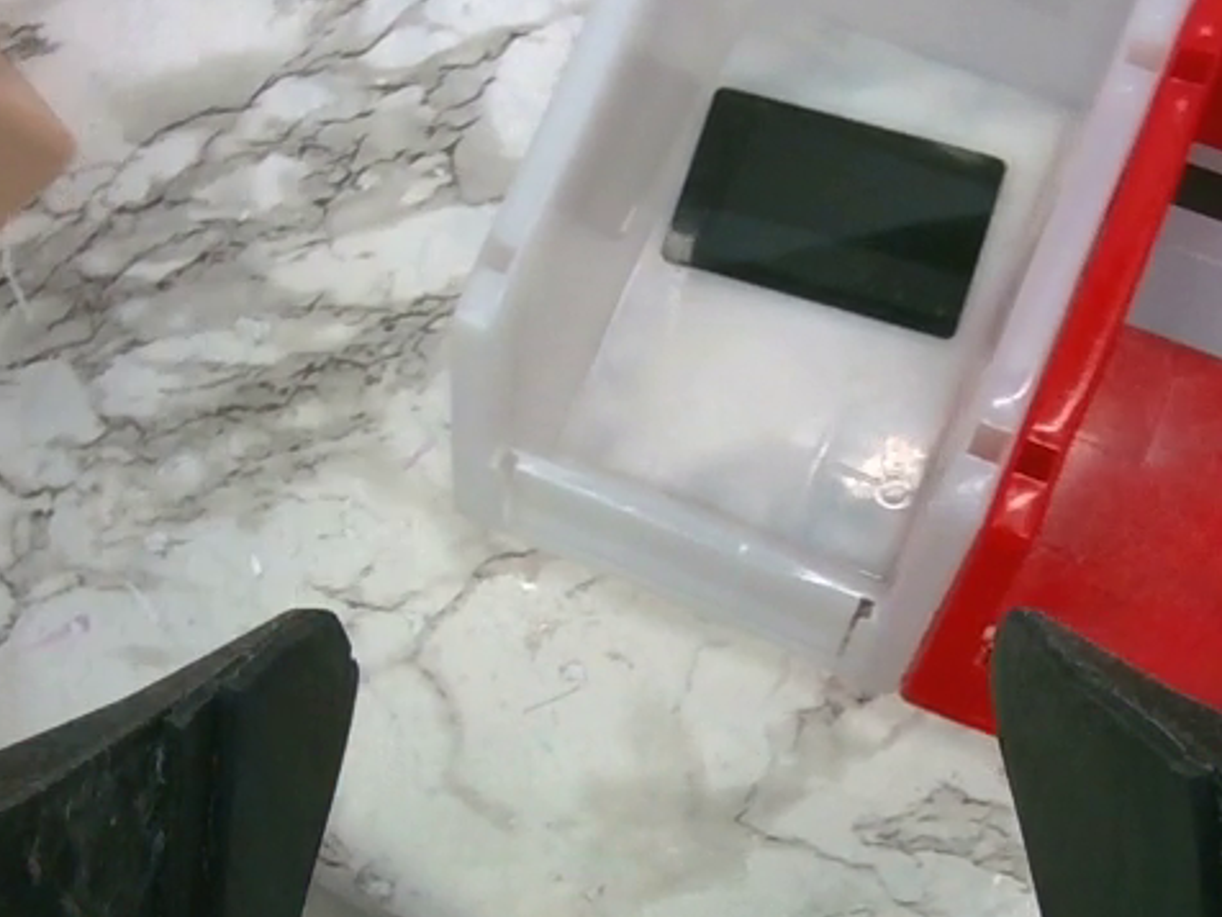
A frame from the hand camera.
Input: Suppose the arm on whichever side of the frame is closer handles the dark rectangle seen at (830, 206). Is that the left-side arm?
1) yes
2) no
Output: 2) no
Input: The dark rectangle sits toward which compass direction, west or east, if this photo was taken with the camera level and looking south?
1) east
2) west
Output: 2) west
